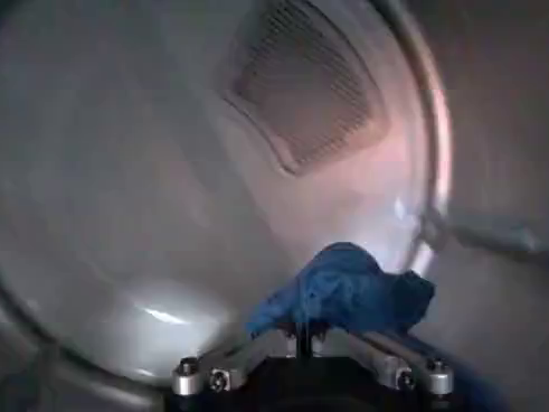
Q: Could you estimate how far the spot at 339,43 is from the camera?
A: Approximately 48.9cm
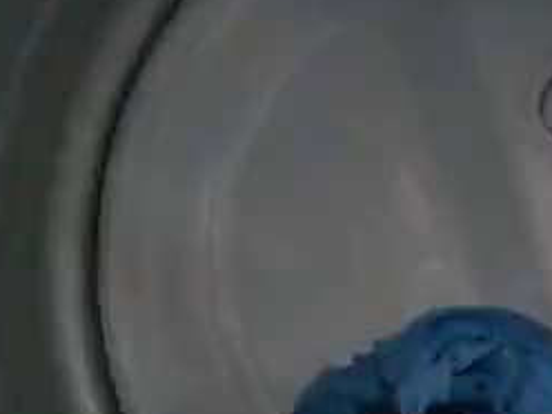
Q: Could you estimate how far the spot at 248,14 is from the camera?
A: Approximately 53.0cm
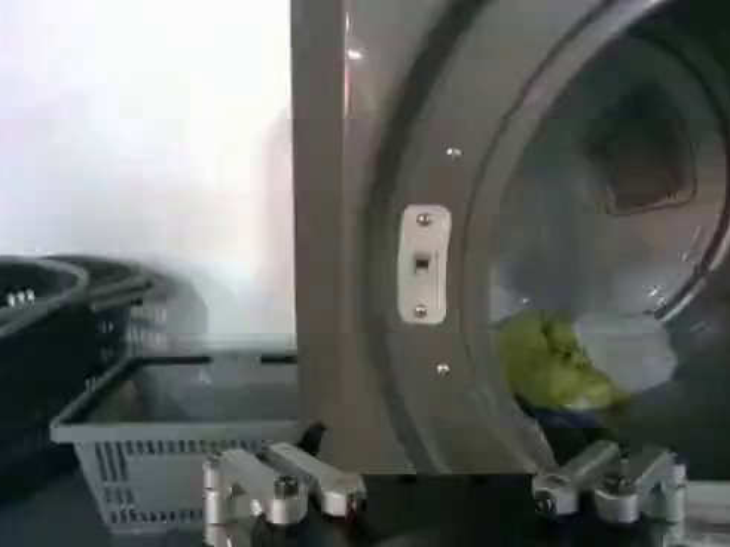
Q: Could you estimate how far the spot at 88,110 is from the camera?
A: Approximately 27.4cm
